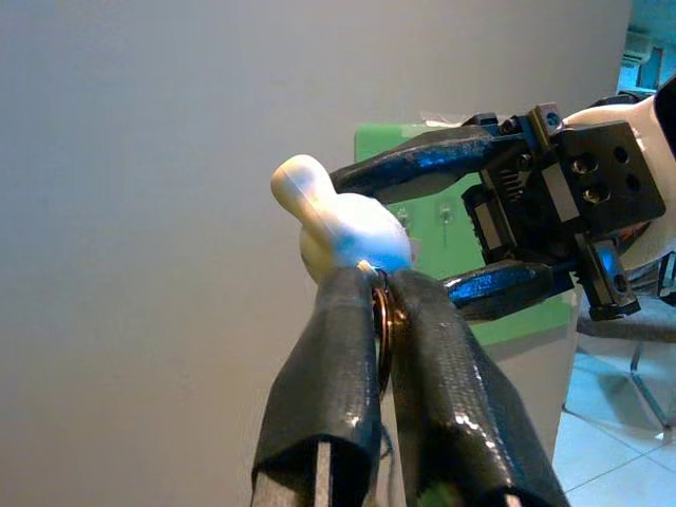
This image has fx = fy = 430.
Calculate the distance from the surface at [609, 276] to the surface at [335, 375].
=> 127 mm
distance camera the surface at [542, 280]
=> 146 mm
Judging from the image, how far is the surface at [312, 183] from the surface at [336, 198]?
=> 8 mm
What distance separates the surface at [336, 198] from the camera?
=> 114 mm
